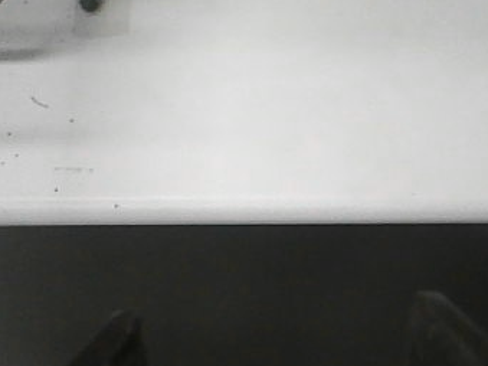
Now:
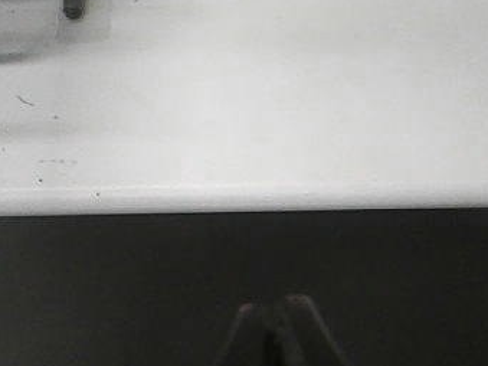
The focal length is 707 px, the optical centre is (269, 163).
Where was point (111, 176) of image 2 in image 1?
[131, 186]
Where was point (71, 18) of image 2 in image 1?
[87, 10]
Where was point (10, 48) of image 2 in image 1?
[23, 42]
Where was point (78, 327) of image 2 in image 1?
[96, 299]
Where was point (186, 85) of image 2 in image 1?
[212, 86]
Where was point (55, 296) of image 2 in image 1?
[73, 267]
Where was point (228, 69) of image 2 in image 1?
[257, 69]
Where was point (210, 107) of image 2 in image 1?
[238, 110]
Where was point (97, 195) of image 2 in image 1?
[116, 206]
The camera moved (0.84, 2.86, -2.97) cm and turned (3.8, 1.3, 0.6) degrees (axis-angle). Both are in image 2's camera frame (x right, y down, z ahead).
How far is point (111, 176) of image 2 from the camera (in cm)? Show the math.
Match in image 1: (131, 186)
Lens distortion: small
With the camera's turn undone = (131, 186) rotated by (-3.8, -1.3, -0.6) degrees = (114, 235)
Shift in y = 235 - 176 = 59 px
Pixels from centre = 235 - 163 = 72 px
Depth = (focal length * move down - pixels from centre * move ahead) / shift = (707 * 2.86 - 72 * (-2.97)) / 59 = (2022.02 - (-213.84)) / 59 = 2235.86 / 59 = 37.9 cm
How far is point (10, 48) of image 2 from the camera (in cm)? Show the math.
Match in image 1: (23, 42)
Lens distortion: small
With the camera's turn undone = (23, 42) rotated by (-3.8, -1.3, -0.6) degrees = (6, 92)
Shift in y = 92 - 48 = 44 px
Pixels from centre = 92 - 163 = -71 px
Depth = (focal length * move down - pixels from centre * move ahead) / shift = (707 * 2.86 - (-71) * (-2.97)) / 44 = (2022.02 - 210.87) / 44 = 1811.15 / 44 = 41.2 cm
